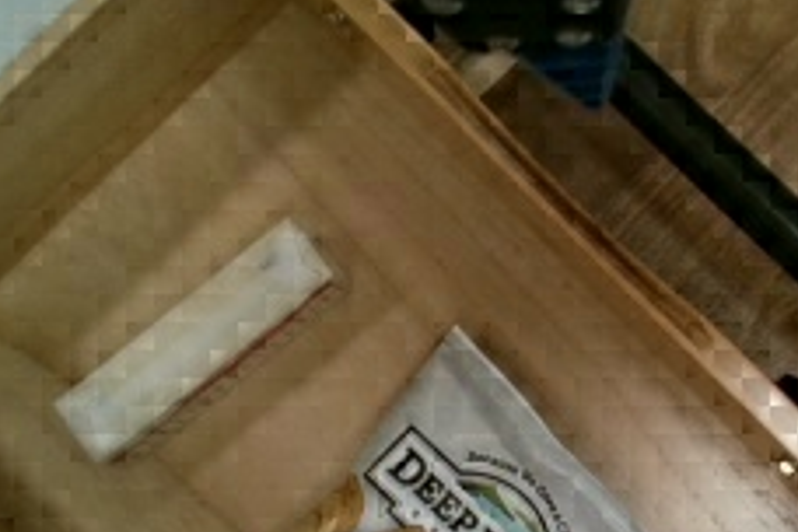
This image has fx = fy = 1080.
> how long is the small wooden strip
Tell me briefly.
Roughly 115mm at its longest.
> Let's figure out how wide the small wooden strip is. Tell me briefly.
Maybe 31mm.
> Kindly provide the distance between the small wooden strip at (194, 334) and the black bar handle at (789, 236). Tell me briefly.
Somewhere around 224mm.
